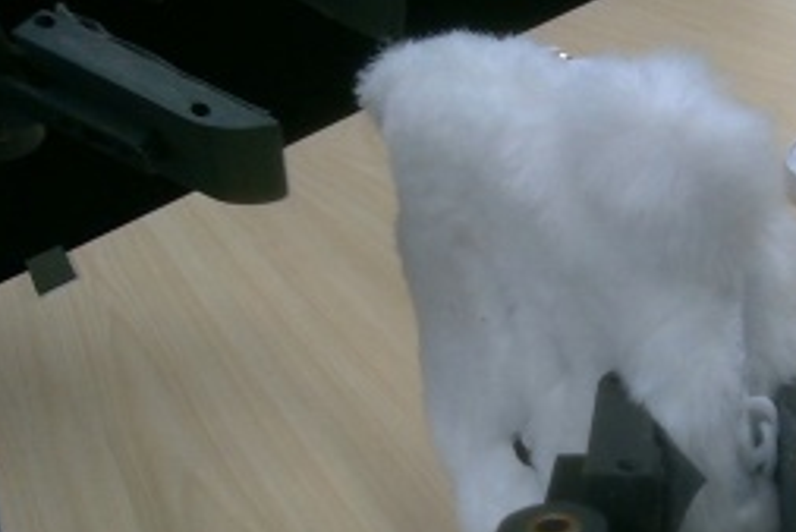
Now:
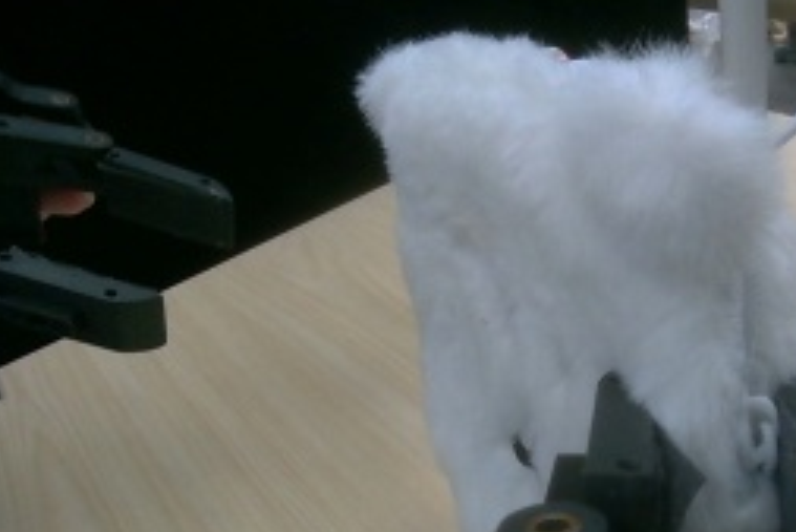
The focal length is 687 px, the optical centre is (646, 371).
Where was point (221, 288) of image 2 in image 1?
hidden
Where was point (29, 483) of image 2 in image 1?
[107, 359]
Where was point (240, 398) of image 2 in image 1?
[305, 282]
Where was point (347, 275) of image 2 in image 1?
hidden
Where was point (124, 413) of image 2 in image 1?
[192, 295]
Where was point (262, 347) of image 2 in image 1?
[325, 233]
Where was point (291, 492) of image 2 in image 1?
[358, 376]
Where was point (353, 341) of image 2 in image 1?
hidden
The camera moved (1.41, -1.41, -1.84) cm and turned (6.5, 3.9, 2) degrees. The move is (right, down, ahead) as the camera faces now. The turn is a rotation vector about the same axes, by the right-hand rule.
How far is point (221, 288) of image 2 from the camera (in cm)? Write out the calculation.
Same point in image 1: hidden, so can't triangulate
Estimated depth ≈ 44.8 cm
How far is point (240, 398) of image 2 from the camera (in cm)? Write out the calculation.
Same point in image 1: (305, 282)
Lens distortion: small
Corrected for the turn = (305, 282) rotated by (-6.5, -3.9, -2) degrees = (246, 372)
Shift in y = 372 − 398 = -26 px
Pixels from centre = 372 − 371 = 1 px
Depth = (focal length × move down − pixels from centre × move ahead) ÷ shift = (687 × (-1.41) − 1 × (-1.84)) ÷ (-26) = (-968.67 − (-1.84)) ÷ (-26) = -966.83 ÷ (-26) = 37.2 cm
